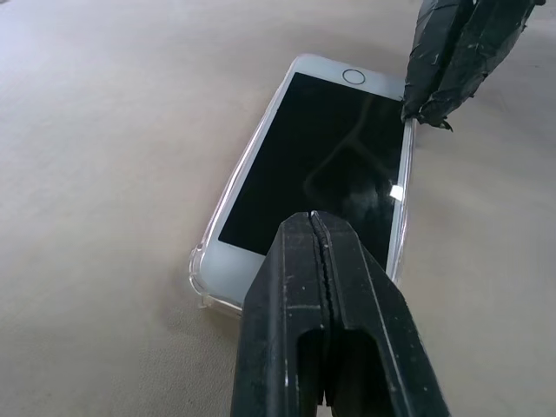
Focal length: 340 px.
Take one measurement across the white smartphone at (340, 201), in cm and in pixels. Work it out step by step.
Physical size ≈ 6.0 cm
Opposite edges: (233, 173), (404, 219)
Apparent size = √((404 - 233)² + (219 - 173)²) = 177 px
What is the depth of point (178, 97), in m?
0.142
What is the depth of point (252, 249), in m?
0.100
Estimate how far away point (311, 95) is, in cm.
14.4
